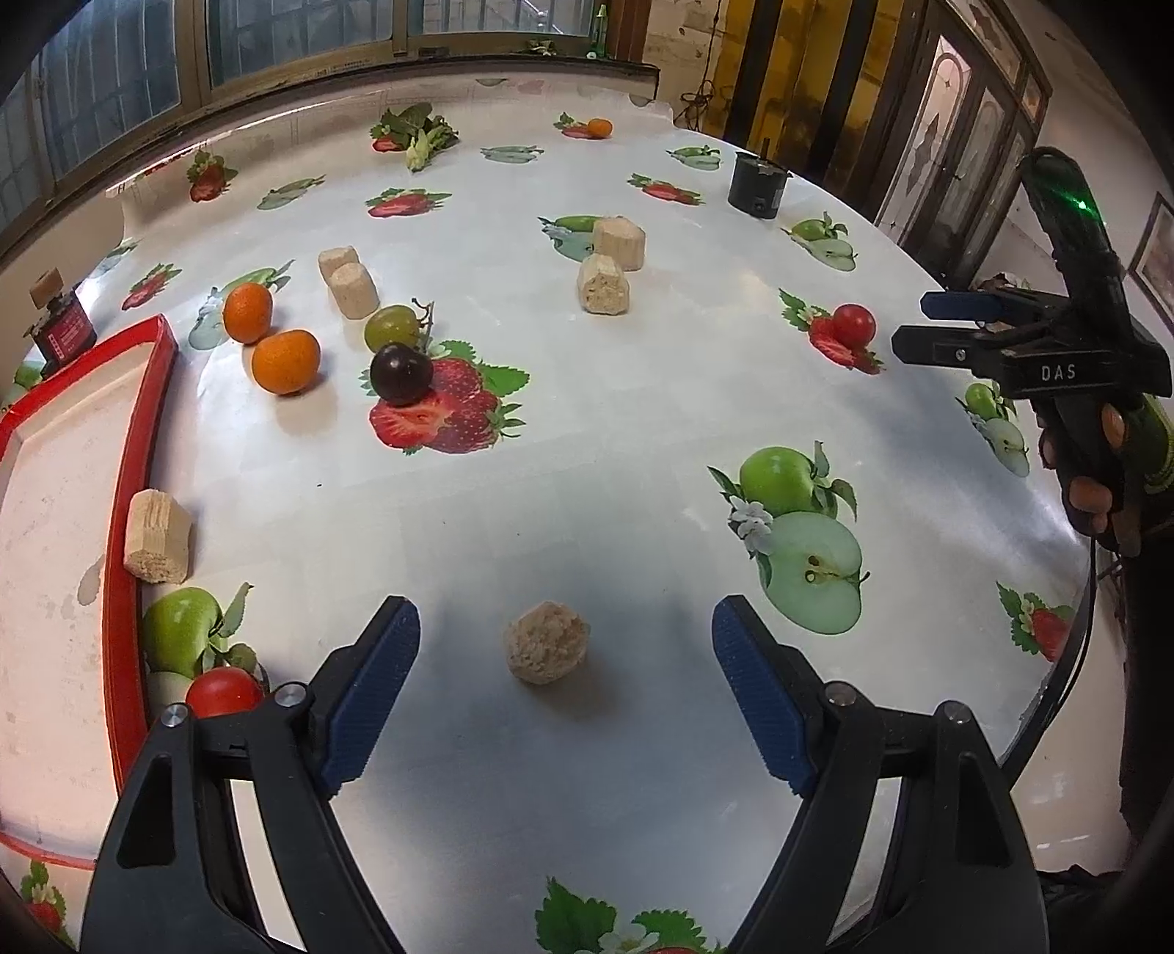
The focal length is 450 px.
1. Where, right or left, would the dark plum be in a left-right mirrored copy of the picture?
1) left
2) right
2
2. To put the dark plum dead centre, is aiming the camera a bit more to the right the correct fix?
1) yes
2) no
2
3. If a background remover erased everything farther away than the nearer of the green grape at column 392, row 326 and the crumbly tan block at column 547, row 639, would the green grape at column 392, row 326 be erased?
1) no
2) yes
2
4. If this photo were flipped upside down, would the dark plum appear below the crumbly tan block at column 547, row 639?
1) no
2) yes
2
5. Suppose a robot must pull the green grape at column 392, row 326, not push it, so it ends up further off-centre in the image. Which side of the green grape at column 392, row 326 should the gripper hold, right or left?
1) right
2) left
2
